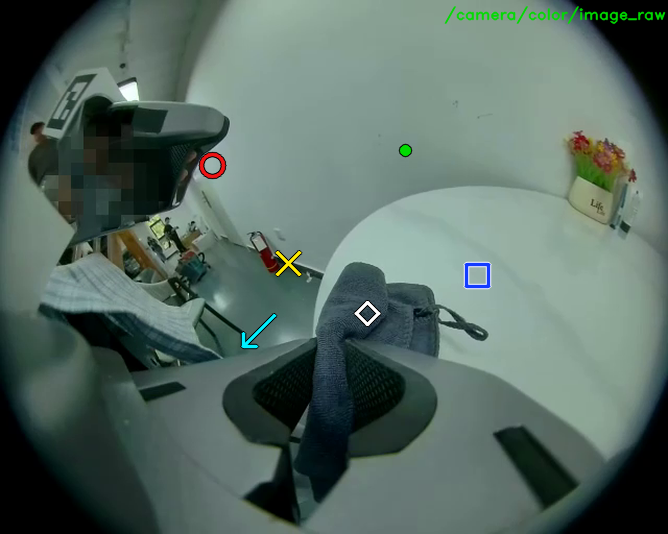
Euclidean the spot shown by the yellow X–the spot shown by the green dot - 55.0 in.
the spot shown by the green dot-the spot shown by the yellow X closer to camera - The spot shown by the green dot.
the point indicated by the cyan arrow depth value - 41.0 in.
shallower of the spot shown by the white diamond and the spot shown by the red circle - The spot shown by the white diamond.
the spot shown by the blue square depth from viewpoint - 5.1 in.
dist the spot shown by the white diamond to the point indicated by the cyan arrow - 51.7 in.
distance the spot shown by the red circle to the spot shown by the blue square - 90.3 in.
